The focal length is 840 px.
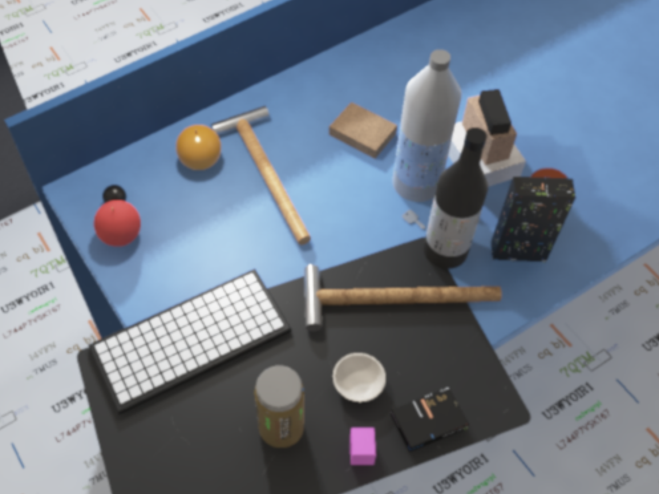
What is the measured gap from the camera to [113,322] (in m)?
1.988

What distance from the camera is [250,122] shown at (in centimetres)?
158.5

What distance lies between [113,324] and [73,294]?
50.2 centimetres

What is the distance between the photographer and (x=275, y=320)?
4.444 ft

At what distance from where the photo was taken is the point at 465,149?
1.219m

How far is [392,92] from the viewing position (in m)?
1.655

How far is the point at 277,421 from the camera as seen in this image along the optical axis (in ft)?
3.816

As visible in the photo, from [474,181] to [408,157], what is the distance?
0.189m

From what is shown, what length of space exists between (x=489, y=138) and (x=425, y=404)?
0.473 m

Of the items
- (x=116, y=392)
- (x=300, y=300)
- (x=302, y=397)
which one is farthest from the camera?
(x=300, y=300)

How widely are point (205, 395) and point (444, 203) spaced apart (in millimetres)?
473

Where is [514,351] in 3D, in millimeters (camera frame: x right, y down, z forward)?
(514, 290, 2382)

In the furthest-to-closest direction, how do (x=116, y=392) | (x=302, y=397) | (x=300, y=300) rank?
(x=300, y=300) → (x=116, y=392) → (x=302, y=397)

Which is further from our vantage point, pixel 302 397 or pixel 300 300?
pixel 300 300

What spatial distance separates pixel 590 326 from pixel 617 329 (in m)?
0.073

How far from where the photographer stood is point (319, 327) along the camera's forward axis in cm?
135.5

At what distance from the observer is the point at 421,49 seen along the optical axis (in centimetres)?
172.0

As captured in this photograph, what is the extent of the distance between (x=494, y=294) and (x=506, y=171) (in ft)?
0.826

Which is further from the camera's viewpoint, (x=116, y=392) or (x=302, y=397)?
(x=116, y=392)

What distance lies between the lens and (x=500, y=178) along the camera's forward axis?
1.527m

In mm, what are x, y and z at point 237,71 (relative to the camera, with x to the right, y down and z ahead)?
(-177, -337, 1597)

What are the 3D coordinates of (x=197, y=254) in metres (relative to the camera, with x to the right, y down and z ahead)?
(-0.228, 0.013, 1.439)
